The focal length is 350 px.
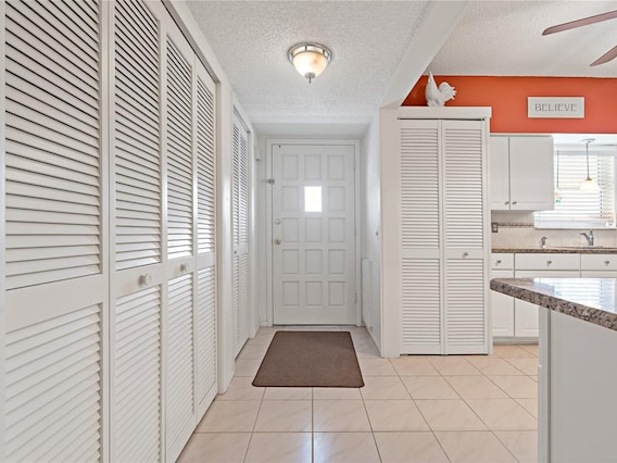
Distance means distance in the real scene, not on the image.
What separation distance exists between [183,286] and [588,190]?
13.0 ft

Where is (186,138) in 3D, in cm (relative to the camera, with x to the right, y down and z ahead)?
(-62, -47, 177)

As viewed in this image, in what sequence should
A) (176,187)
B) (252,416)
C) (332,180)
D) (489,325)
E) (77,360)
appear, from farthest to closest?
(332,180) → (489,325) → (252,416) → (176,187) → (77,360)

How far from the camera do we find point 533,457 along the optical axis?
5.36 ft

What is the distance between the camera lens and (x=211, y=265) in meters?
2.17

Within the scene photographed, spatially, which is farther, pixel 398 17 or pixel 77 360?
pixel 398 17

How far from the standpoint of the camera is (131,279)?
1210 mm

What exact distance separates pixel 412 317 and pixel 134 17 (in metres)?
2.83

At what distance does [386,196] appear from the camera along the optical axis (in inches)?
119

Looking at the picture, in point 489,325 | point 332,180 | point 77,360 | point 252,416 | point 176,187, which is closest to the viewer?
point 77,360

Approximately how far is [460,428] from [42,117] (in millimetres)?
2252

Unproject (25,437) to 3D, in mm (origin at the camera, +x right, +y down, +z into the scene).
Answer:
(-612, 445, 760)

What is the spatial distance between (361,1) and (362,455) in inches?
87.9

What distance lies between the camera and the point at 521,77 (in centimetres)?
338

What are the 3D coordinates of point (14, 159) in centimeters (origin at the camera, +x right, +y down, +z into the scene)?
(-62, -15, 74)

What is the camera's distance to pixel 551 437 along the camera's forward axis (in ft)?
3.45

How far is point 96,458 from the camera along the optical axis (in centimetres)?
101

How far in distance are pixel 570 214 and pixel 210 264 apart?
12.7 ft

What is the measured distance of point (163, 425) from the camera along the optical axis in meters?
1.45

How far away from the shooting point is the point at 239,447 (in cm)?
176

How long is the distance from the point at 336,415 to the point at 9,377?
1733mm

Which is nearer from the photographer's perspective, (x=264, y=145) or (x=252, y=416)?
(x=252, y=416)

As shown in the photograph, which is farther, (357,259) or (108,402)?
(357,259)
